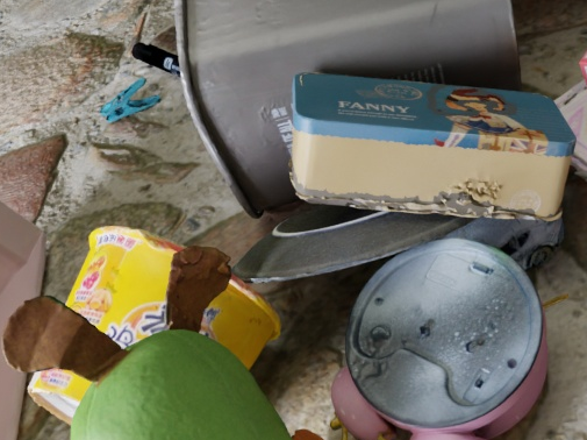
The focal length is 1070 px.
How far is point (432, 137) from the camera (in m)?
0.624
